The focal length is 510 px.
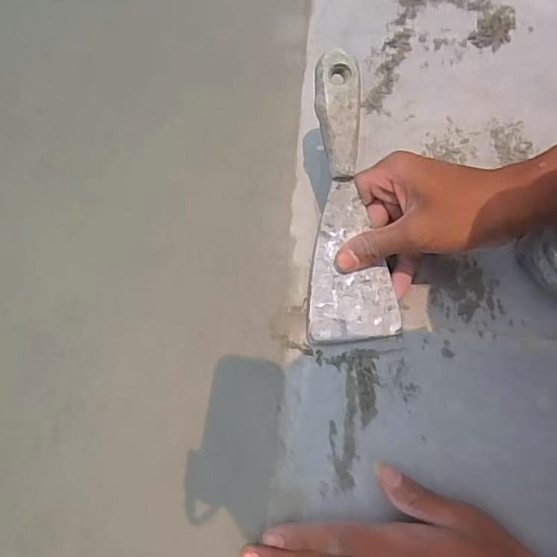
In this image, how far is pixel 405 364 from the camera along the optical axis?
1.270 feet

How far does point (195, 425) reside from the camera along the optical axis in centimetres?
37.3

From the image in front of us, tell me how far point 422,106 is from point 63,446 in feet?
1.34

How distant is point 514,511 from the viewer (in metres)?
0.35

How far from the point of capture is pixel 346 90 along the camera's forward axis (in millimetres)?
362

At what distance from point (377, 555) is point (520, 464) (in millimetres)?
127

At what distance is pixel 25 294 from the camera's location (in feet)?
1.36

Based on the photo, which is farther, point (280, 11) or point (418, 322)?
point (280, 11)

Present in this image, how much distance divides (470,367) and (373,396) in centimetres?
7.8

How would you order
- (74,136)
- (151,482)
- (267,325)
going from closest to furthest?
(151,482)
(267,325)
(74,136)

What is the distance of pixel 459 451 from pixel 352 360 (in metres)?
0.10

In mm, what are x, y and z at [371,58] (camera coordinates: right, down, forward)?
(88, -209, 485)

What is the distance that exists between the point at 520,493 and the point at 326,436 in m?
0.14

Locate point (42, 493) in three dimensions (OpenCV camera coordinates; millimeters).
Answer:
(-166, 152, 359)

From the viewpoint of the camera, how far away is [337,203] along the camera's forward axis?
0.38m

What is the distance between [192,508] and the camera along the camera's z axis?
35.4 centimetres

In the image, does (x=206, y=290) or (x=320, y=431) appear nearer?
(x=320, y=431)

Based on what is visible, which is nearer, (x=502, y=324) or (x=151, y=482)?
(x=151, y=482)

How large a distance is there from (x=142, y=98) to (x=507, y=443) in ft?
1.37

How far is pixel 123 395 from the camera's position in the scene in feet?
1.25

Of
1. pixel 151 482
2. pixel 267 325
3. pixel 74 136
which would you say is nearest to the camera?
pixel 151 482

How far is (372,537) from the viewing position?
318 millimetres

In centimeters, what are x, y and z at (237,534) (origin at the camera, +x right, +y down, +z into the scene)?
(-2.8, 17.4, 34.8)
